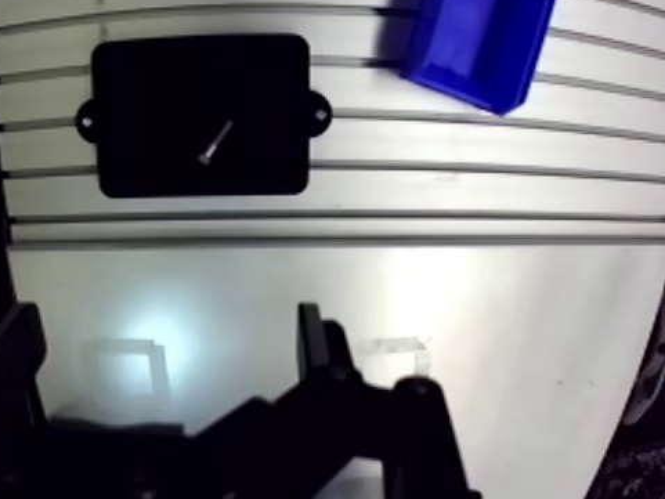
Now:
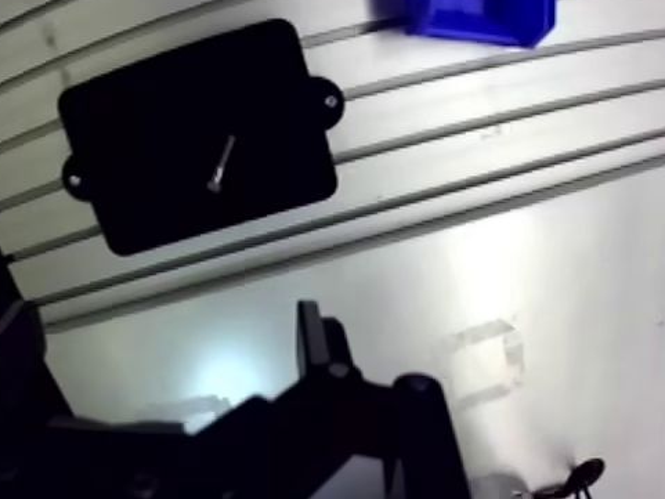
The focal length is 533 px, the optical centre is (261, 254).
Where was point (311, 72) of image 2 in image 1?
[311, 86]
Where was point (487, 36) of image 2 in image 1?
[466, 96]
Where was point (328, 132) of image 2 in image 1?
[311, 139]
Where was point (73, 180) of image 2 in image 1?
[86, 121]
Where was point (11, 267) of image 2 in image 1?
[5, 182]
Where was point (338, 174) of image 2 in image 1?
[310, 177]
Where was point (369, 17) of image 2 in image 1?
[373, 54]
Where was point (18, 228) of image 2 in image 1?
[23, 150]
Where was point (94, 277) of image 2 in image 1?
[78, 210]
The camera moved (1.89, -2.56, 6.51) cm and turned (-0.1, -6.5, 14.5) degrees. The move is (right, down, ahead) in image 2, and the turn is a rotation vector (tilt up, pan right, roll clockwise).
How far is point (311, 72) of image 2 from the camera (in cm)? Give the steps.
Same point in image 1: (311, 86)
Lens distortion: too large to triangulate
Depth ≈ 40.6 cm
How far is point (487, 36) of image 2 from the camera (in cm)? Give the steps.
Same point in image 1: (466, 96)
Lens distortion: too large to triangulate
Depth ≈ 36.1 cm
